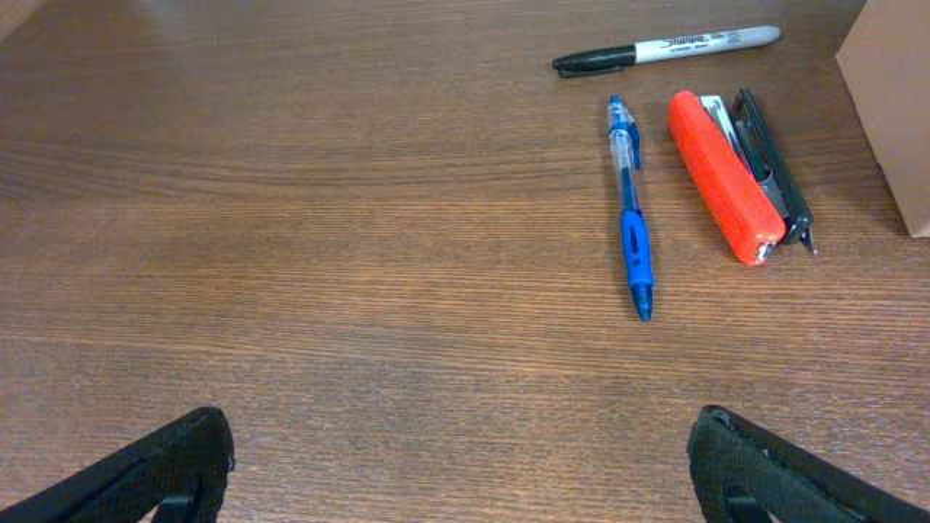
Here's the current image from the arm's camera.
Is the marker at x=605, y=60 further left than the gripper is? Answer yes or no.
no

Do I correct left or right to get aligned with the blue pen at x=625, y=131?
right

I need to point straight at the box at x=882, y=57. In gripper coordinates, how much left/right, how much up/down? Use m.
right: 0.209 and up: 0.061

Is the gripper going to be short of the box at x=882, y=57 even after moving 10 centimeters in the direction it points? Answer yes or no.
yes

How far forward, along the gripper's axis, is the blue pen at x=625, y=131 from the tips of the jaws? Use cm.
19.4

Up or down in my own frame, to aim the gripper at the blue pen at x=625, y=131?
up

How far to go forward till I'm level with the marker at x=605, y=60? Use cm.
25.1

